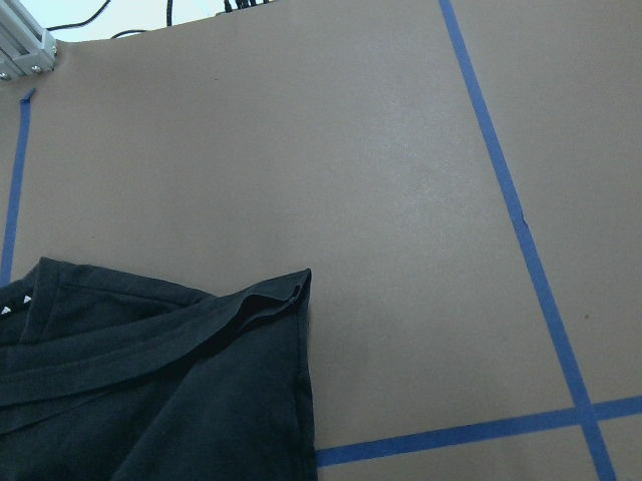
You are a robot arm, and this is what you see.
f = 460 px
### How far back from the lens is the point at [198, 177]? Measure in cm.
~38.3 cm

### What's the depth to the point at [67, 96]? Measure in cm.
~43.4 cm

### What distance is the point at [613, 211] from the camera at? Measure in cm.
~32.6 cm

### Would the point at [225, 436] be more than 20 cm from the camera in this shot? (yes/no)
yes

